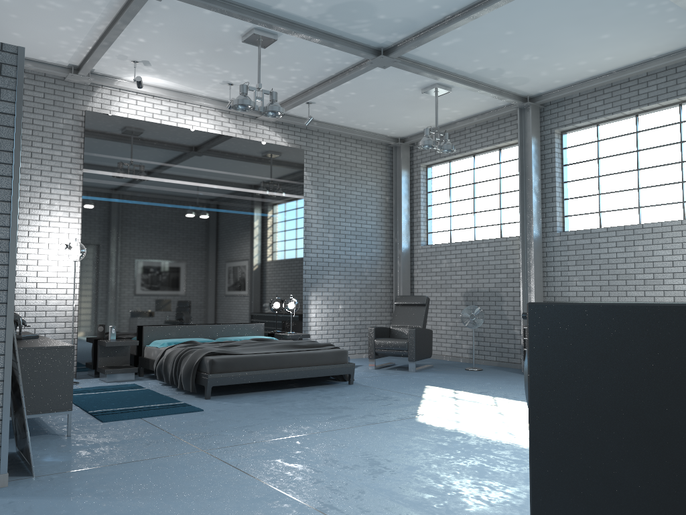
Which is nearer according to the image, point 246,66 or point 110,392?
point 110,392

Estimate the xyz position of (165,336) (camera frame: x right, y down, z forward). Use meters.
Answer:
(-2.43, 1.08, 8.12)

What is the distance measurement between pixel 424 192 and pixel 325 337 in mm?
3220

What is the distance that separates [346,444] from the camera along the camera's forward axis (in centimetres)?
426

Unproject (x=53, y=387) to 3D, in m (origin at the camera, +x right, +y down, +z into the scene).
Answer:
(-2.16, 0.97, 4.43)

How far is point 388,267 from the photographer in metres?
11.0

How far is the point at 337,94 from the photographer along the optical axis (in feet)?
28.3

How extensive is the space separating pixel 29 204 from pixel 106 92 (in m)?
1.85

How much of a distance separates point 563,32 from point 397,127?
4007 millimetres

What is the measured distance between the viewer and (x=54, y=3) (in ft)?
19.7

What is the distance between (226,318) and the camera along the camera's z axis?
8824mm

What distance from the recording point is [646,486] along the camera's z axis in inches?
20.8

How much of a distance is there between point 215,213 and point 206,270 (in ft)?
2.82

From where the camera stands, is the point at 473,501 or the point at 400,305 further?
the point at 400,305

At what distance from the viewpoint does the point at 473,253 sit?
385 inches

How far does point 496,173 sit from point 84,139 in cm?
620

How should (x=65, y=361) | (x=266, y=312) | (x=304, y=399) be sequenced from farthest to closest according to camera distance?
(x=266, y=312) > (x=304, y=399) > (x=65, y=361)

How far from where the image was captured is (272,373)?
21.5 feet

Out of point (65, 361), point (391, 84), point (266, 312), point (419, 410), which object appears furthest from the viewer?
point (266, 312)

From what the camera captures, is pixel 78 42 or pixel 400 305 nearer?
pixel 78 42

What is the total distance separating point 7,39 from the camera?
22.4ft

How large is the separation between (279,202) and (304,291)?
5.01ft

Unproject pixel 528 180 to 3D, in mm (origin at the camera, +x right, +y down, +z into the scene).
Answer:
(2721, -1123, 8695)
